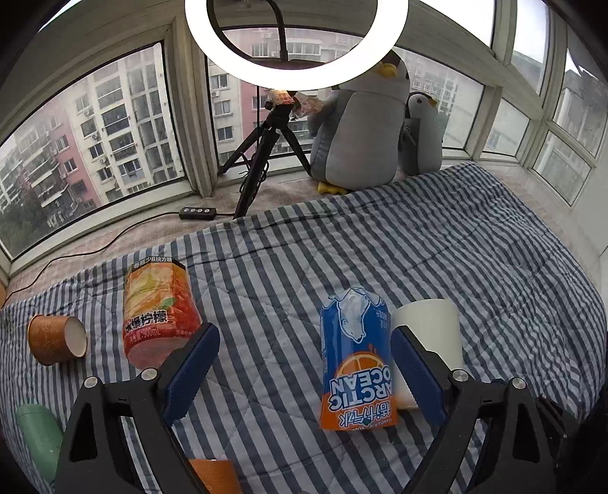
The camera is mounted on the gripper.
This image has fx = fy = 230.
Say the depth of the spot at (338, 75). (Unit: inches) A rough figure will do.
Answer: 8 inches
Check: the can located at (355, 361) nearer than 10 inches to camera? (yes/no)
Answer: yes
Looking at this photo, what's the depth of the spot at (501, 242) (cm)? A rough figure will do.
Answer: 34 centimetres
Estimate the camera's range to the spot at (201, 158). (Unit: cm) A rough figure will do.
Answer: 35 centimetres
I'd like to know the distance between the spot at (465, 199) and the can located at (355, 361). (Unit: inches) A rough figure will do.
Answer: 17 inches
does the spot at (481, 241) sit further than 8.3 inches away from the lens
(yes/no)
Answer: yes
